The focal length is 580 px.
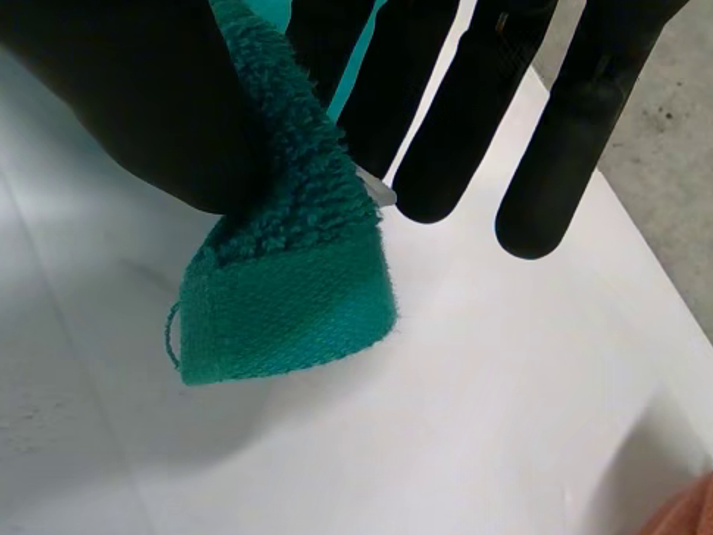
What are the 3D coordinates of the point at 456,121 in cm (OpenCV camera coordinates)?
(2.3, -3.4, 13.2)

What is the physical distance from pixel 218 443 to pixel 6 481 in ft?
0.18

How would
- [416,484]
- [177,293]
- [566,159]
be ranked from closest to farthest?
[566,159]
[177,293]
[416,484]

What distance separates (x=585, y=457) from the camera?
11.52 inches

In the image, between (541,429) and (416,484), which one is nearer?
(416,484)

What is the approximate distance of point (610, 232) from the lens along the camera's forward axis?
499 millimetres

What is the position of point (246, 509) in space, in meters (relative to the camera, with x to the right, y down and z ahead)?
(-0.031, 0.067, 0.165)

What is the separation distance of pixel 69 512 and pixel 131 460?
18 millimetres

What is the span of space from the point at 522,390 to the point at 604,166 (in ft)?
1.23

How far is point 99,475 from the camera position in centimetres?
14.3

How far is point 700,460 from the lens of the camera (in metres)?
0.38

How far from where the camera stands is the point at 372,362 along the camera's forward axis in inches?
8.95

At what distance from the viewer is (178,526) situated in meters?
0.15

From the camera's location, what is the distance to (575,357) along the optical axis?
0.34 metres

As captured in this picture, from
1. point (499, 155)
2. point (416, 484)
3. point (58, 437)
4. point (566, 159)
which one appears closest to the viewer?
point (566, 159)

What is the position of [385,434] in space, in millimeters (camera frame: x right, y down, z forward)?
(11, 60, 213)

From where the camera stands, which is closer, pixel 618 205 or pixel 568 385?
pixel 568 385

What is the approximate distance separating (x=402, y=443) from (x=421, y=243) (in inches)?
4.25

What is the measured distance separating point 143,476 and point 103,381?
0.03m

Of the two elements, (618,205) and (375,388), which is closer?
(375,388)

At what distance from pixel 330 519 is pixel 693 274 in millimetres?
495

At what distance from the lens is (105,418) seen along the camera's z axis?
150mm

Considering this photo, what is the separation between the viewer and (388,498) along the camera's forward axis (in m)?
0.20
